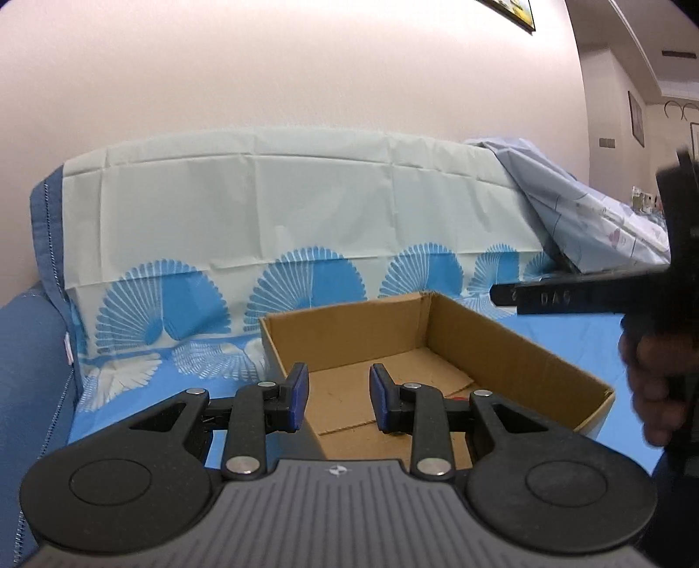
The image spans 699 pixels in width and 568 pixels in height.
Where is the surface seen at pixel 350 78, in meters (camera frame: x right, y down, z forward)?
(0.029, -0.602, 0.774)

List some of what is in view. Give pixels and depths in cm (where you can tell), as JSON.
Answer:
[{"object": "red fruit", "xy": [457, 399]}, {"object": "open cardboard box", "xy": [516, 345], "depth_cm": 36.6}]

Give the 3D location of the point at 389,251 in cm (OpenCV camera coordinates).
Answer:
(11.2, -9.6, 73.9)

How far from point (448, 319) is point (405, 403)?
1.363ft

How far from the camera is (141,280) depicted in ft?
1.674

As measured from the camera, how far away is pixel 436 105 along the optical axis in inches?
35.87

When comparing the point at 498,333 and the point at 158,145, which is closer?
the point at 498,333

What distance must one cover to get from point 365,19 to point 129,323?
3.397 feet

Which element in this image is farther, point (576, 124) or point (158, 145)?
point (576, 124)

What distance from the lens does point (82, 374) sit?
45.9 cm

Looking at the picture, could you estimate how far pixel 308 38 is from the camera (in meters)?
0.691

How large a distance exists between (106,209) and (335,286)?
1.611ft

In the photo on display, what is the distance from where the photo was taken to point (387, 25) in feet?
2.523

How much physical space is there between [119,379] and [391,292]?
23.81 inches

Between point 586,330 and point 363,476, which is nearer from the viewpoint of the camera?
point 363,476

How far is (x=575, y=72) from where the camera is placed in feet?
4.232

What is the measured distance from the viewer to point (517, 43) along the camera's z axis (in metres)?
1.024

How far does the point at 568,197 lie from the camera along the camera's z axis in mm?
835
